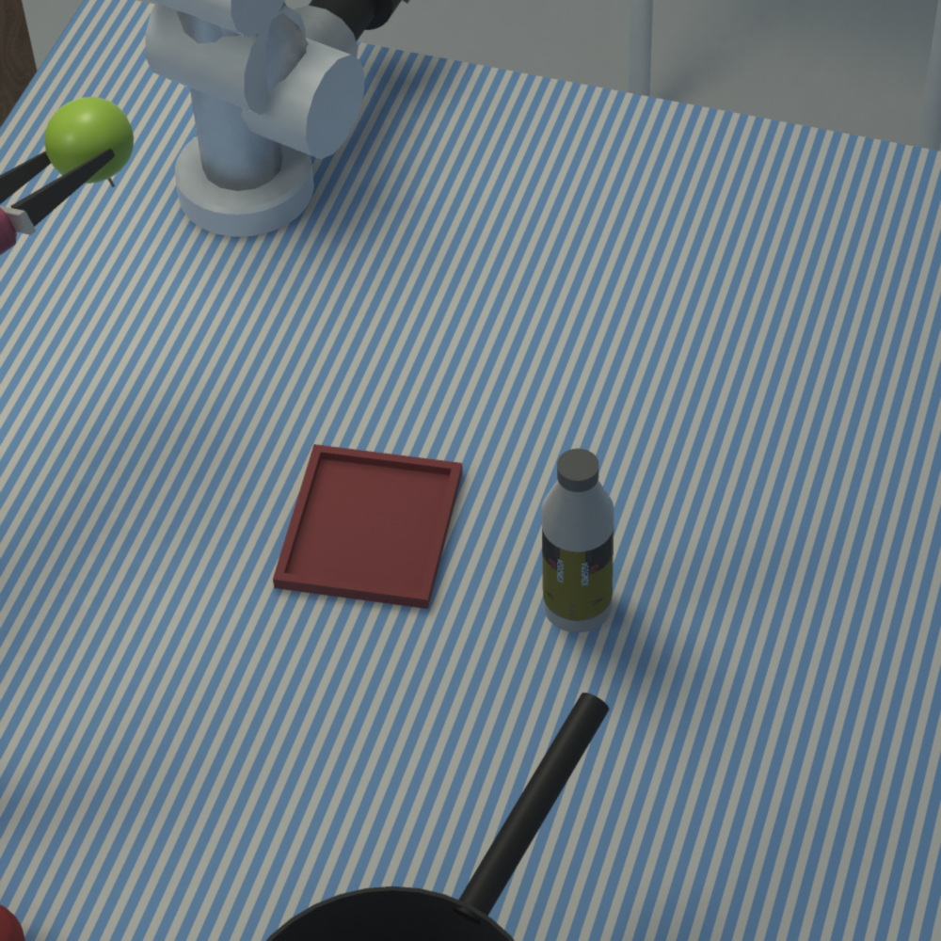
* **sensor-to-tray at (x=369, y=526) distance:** 6.2 ft
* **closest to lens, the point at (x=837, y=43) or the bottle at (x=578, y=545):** the bottle at (x=578, y=545)
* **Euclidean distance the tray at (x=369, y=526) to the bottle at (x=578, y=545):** 0.7 ft
